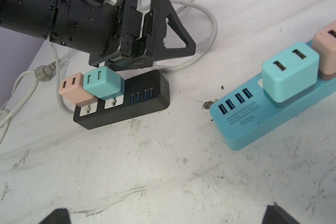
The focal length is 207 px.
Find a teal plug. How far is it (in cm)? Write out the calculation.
Pixel: (289, 70)
Edge pixels: (280, 53), (302, 91)
Size in the image = sqrt((302 - 280)^2 + (91 - 53)^2) = 44 px
Physical size ≈ 4.0 cm
Distance = focal length * physical size / size in the image = 207 * 4.0 / 44 = 18.8 cm
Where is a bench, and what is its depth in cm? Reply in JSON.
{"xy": [159, 169], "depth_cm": 26.6}
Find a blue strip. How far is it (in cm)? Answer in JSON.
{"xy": [266, 125], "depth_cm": 21.5}
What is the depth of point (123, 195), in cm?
27.1
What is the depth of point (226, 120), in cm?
22.6
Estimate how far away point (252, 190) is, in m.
0.21
